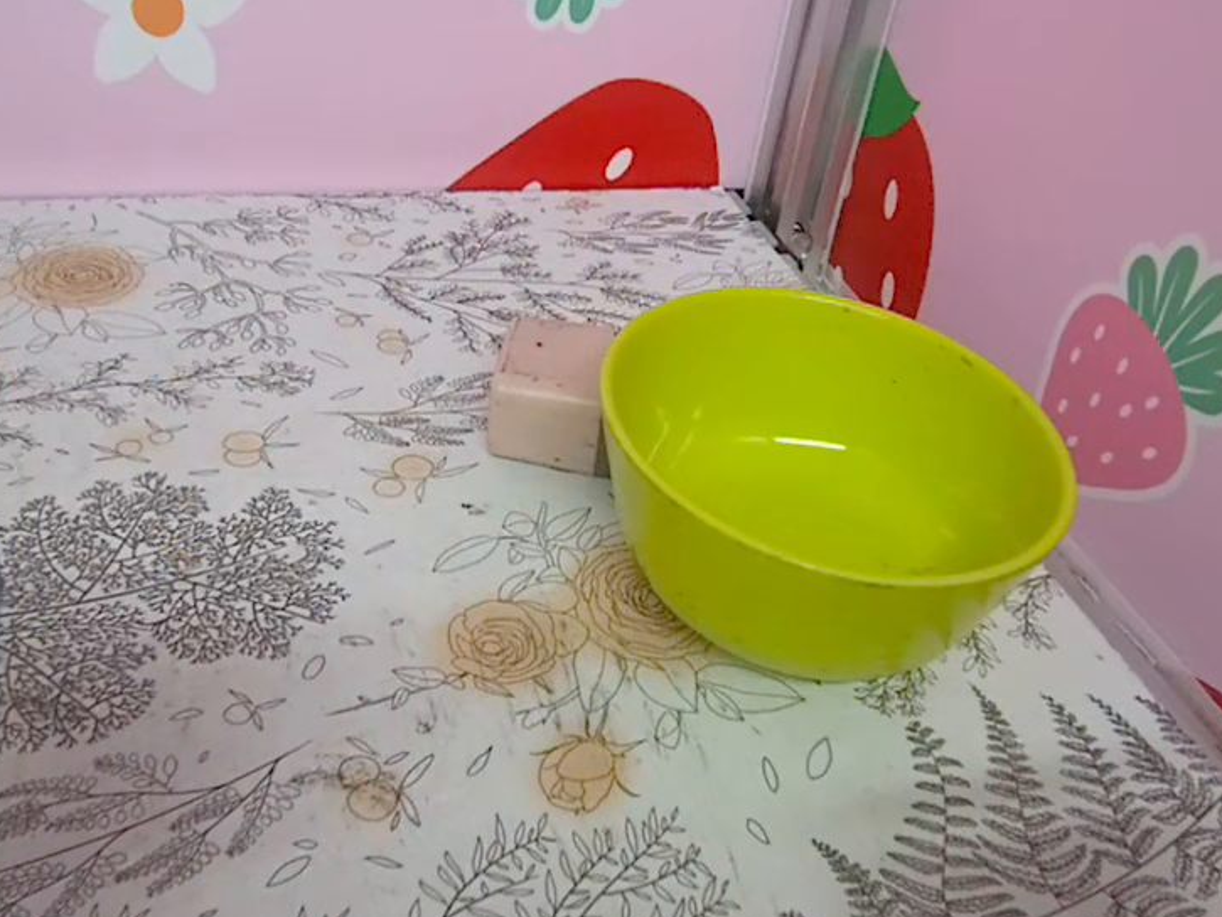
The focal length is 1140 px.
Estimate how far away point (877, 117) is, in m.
0.499
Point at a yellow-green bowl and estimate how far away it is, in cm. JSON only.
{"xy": [846, 477], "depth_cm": 31.6}
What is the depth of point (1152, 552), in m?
0.369
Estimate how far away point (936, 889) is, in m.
0.237
